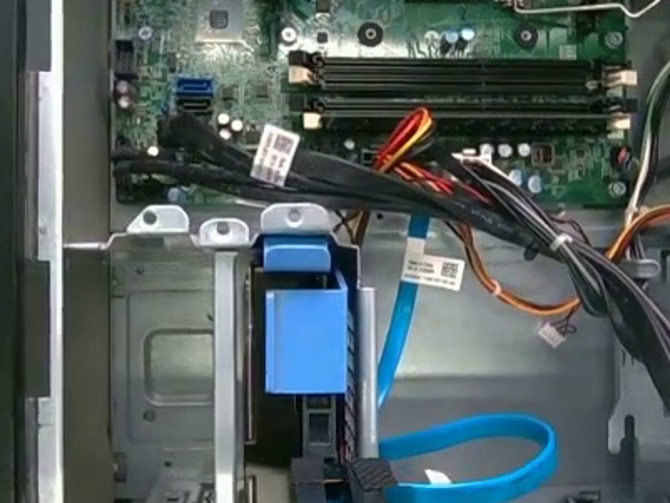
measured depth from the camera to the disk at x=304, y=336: 0.168 meters
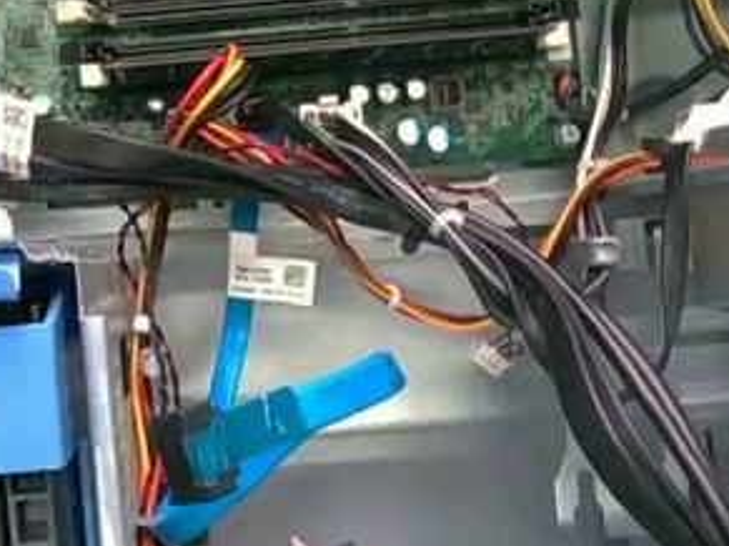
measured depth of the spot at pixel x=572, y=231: 0.313 meters
